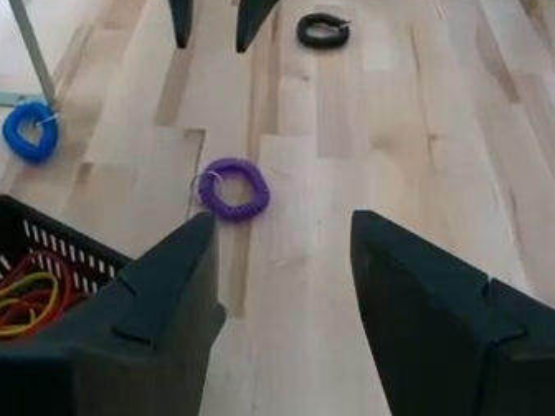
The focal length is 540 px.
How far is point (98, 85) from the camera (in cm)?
46.4
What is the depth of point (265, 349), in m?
0.303
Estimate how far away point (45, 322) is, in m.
0.302
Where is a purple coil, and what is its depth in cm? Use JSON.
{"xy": [230, 165], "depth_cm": 39.4}
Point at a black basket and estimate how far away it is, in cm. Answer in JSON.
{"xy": [7, 231], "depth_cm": 31.2}
